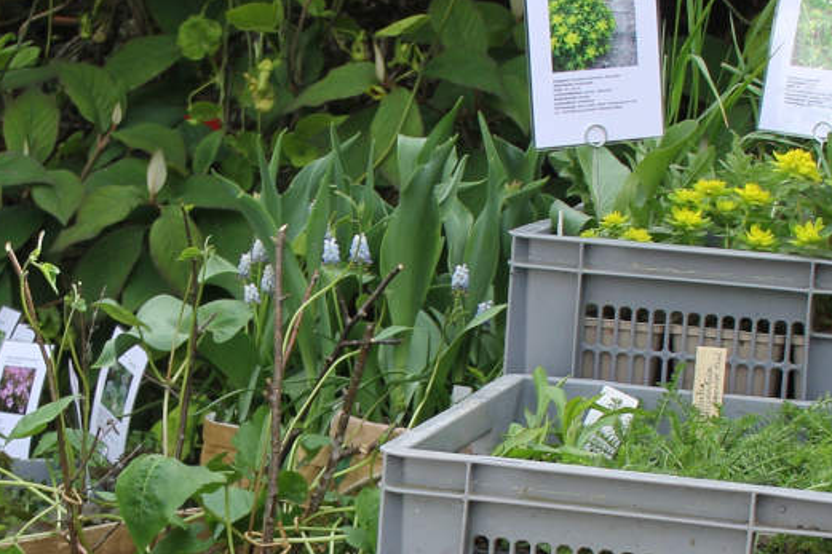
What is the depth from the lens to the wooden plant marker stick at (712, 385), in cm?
433.9
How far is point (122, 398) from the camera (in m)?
4.88
